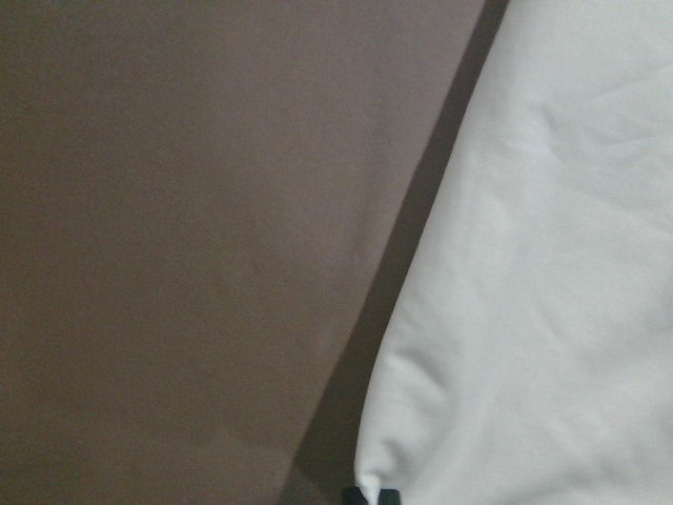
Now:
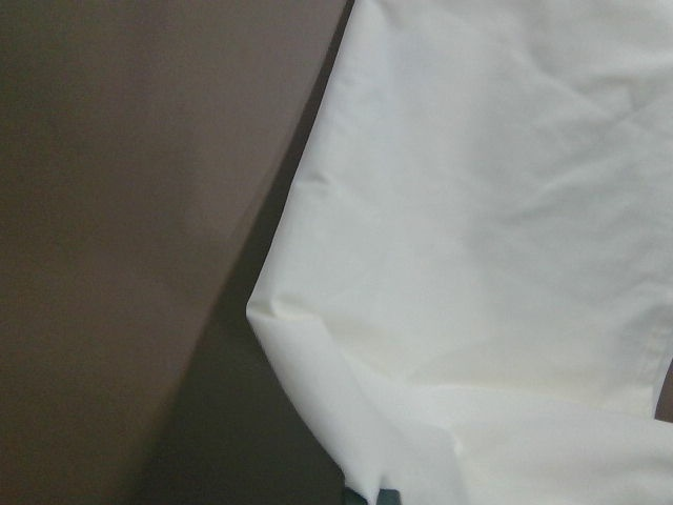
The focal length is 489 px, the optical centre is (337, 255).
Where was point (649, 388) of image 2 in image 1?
out of view
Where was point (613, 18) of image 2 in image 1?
out of view
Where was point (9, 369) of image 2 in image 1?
out of view
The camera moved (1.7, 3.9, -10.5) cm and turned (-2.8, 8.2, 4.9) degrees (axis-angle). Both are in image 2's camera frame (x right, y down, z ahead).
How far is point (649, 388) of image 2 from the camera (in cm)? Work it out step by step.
Same point in image 1: out of view, so can't triangulate
Estimated depth ≈ 33.9 cm
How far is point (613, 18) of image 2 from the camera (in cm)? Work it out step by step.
Same point in image 1: out of view, so can't triangulate
Estimated depth ≈ 32.3 cm
